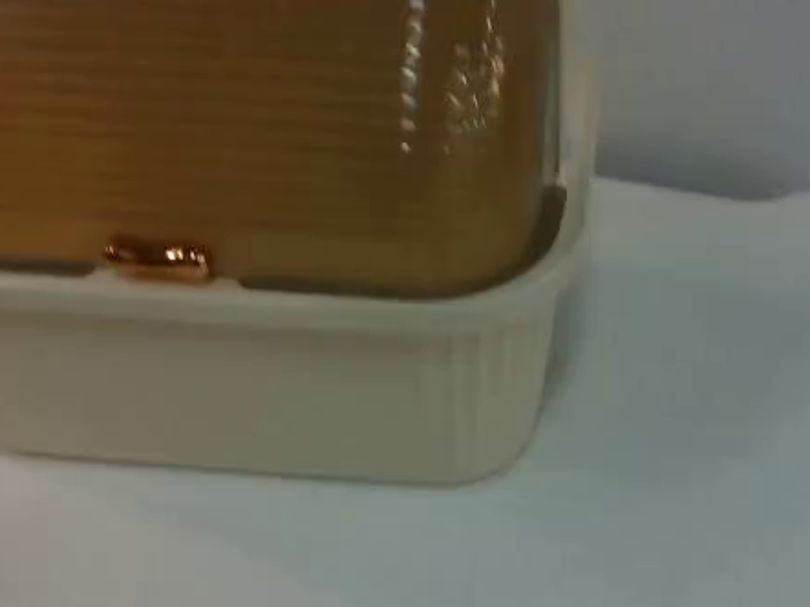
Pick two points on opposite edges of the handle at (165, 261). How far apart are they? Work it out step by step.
Physical size ≈ 4.1 cm
Edges: (103, 254), (210, 266)
Size in pixels = sqrt((210 - 103)^2 + (266 - 254)^2) = 108 px
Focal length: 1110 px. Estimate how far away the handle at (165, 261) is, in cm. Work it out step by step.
Depth = focal length * physical size / size in pixels = 1110 * 4.1 / 108 = 42.1 cm
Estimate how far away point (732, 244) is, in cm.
69.2
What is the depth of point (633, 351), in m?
0.625
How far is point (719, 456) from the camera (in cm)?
57.3
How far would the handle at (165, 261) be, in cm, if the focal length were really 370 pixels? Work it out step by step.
Depth = focal length * physical size / size in pixels = 370 * 4.1 / 108 = 14.0 cm
